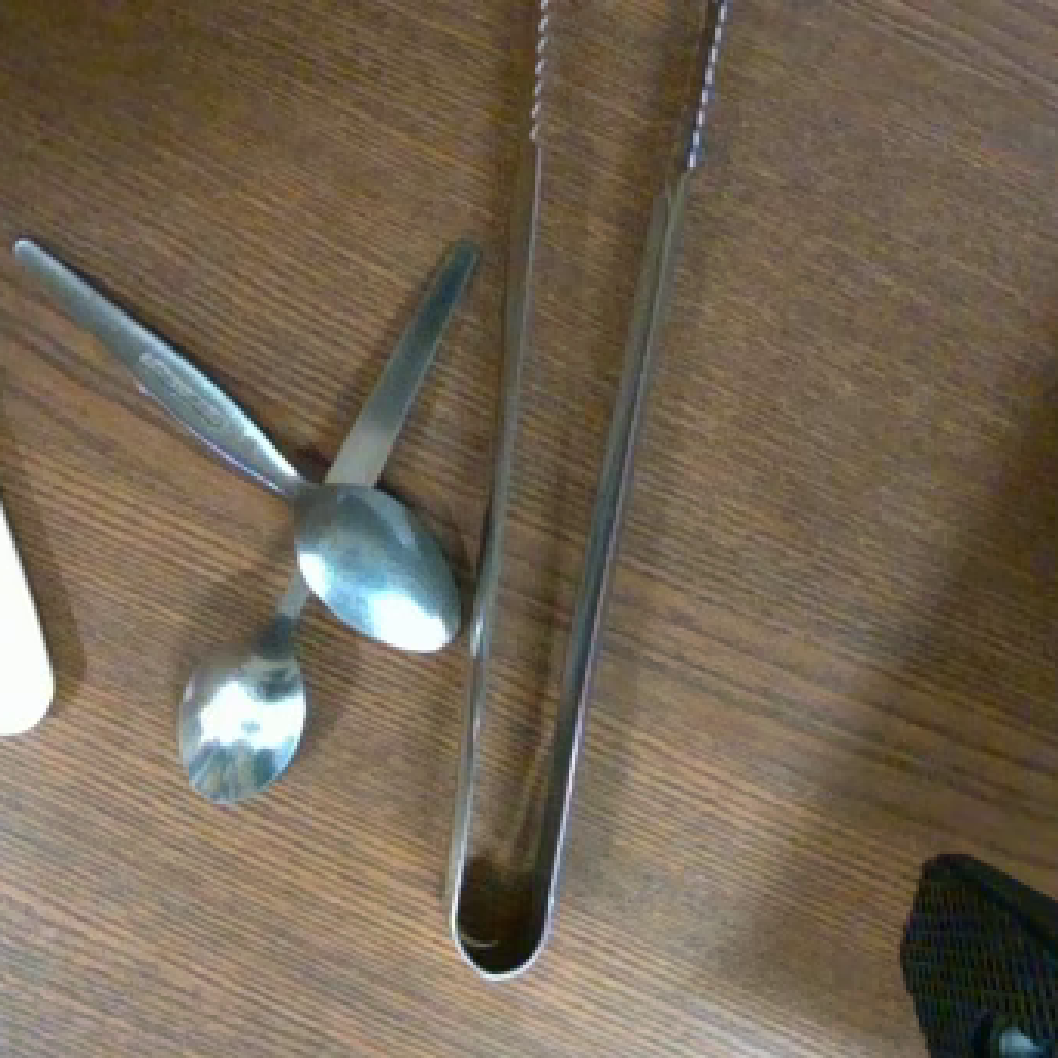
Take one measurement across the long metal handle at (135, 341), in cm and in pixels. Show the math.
Actual span ~ 8.2 cm
Endpoints: (40, 245), (291, 497)
Apparent span = sqrt((291 - 40)**2 + (497 - 245)**2) = 356 px
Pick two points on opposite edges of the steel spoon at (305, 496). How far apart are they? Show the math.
Actual span ~ 11.2 cm
Endpoints: (104, 294), (449, 640)
Apparent span = sqrt((449 - 104)**2 + (640 - 294)**2) = 489 px
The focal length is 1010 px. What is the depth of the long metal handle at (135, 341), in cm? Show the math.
Depth = focal length * actual span / apparent span = 1010 * 8.2 / 356 = 23.3 cm
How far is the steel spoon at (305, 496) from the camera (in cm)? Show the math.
Depth = focal length * actual span / apparent span = 1010 * 11.2 / 489 = 23.1 cm
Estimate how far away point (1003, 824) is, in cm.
23.4
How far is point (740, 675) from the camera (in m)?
0.233
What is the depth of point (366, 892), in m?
0.229
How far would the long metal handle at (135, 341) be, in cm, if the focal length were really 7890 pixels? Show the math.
Depth = focal length * actual span / apparent span = 7890 * 8.2 / 356 = 181.7 cm
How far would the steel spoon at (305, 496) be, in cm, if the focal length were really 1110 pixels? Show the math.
Depth = focal length * actual span / apparent span = 1110 * 11.2 / 489 = 25.4 cm
